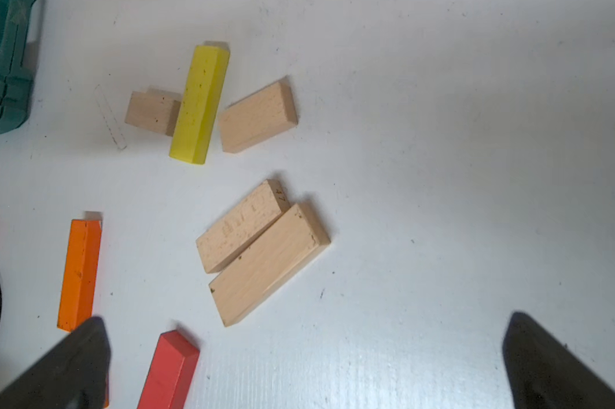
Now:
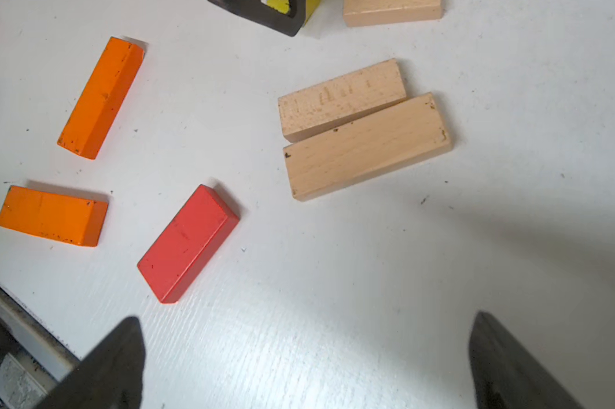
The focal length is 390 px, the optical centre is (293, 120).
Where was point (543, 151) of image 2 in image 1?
[393, 223]
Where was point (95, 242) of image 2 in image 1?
[106, 404]
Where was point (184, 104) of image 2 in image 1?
[139, 259]
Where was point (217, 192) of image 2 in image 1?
[178, 333]
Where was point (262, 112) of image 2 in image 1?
[194, 250]
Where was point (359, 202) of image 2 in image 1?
[278, 310]
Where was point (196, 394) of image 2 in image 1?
out of view
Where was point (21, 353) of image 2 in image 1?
out of view
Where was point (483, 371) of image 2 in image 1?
on the gripper
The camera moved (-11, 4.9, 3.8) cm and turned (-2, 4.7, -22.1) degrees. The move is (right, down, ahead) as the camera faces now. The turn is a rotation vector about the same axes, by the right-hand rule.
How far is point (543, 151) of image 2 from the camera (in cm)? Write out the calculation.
Same point in image 1: (393, 223)
Lens distortion: small, but non-square pixels can throw off triangulation
Estimated depth ~ 19.8 cm
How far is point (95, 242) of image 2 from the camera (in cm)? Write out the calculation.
Same point in image 1: (106, 404)
Lens distortion: small, but non-square pixels can throw off triangulation
Estimated depth ~ 27.3 cm
